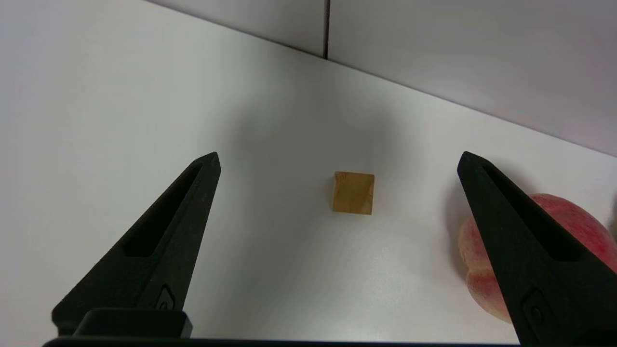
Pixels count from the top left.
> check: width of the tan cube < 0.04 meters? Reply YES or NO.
YES
